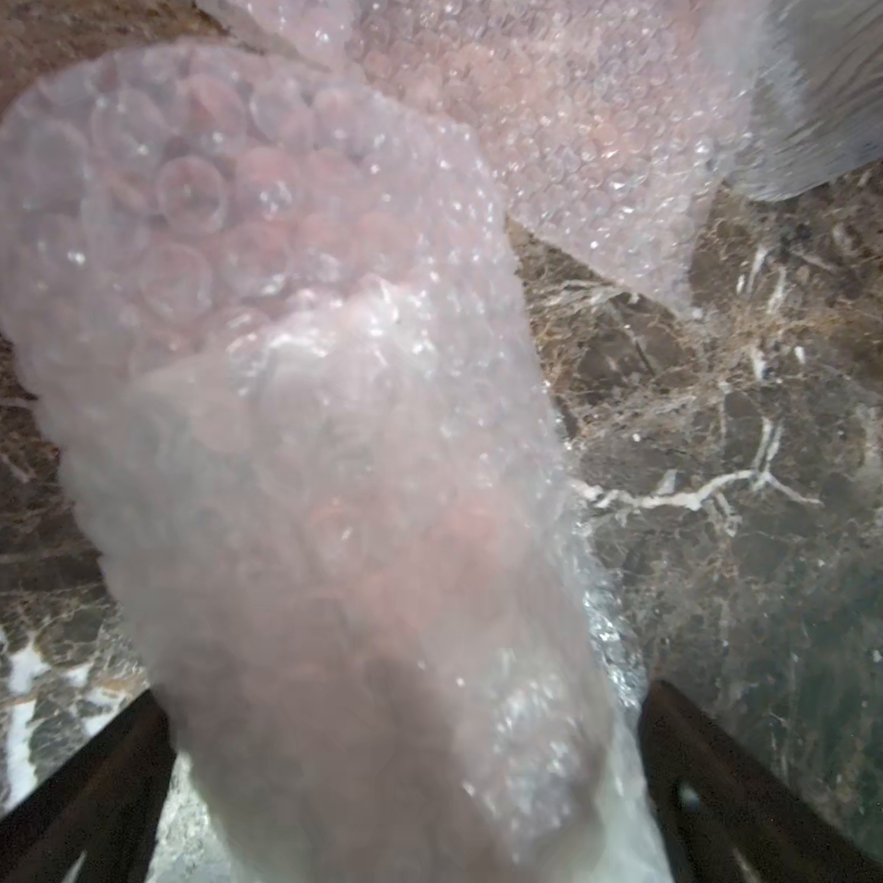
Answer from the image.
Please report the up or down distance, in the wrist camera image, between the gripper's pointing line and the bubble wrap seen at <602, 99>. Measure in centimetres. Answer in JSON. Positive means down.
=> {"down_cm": -10.8}
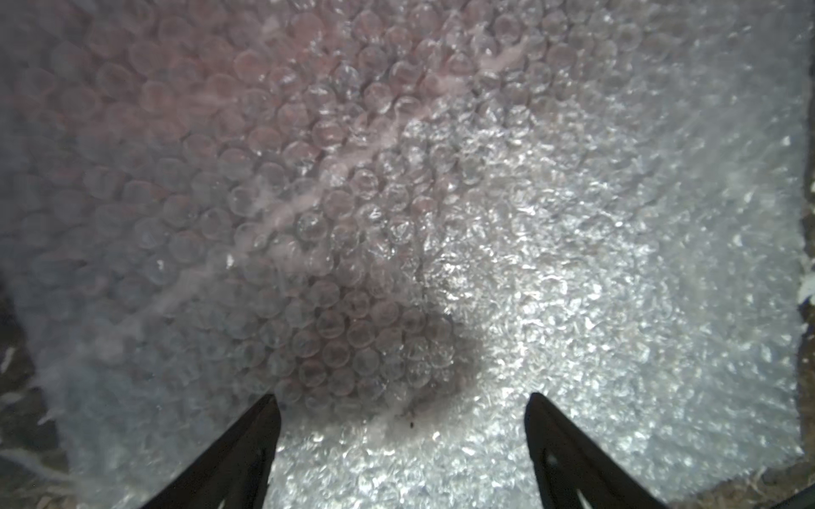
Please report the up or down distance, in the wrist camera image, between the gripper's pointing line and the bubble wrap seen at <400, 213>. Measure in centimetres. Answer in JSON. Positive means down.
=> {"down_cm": -5.2}
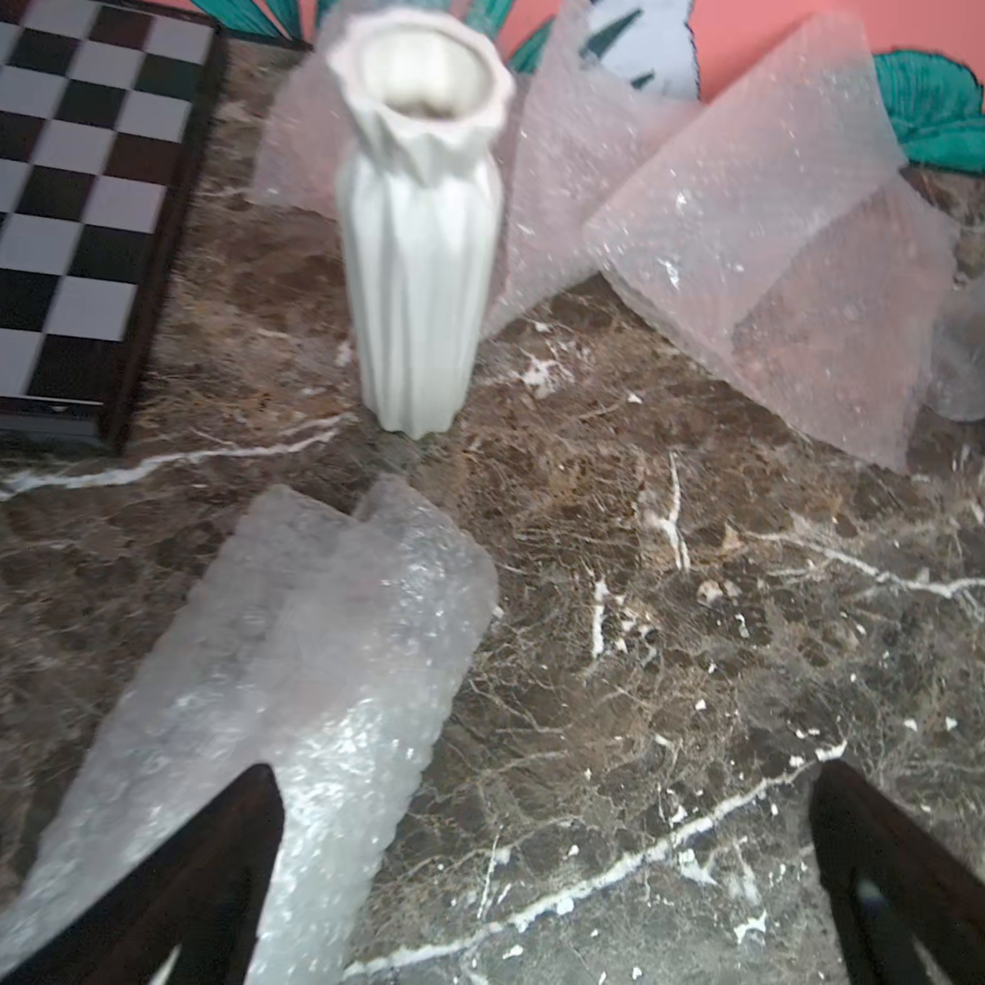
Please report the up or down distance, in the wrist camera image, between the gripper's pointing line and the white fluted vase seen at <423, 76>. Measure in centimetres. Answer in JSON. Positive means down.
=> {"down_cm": -11.6}
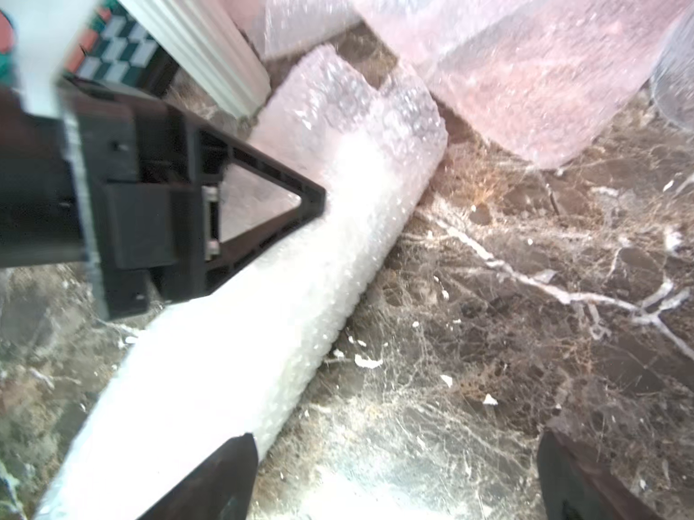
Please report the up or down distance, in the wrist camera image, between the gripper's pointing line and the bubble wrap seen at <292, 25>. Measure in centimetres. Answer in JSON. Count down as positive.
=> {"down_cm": -15.9}
